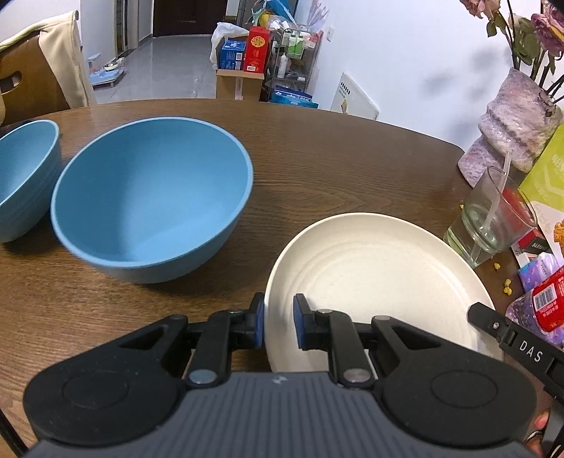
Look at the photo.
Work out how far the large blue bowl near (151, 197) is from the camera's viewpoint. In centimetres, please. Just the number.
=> 22.1
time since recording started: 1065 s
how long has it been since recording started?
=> 1065 seconds
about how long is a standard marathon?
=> about 42 kilometers
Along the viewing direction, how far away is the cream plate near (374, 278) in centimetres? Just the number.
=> 19.8
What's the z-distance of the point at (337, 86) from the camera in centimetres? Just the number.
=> 122.5
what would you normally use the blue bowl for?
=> holding or serving food
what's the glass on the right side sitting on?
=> the glass is on the brown wooden table.
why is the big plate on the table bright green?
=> it isn't green, the big plate is a cream or off-white color.
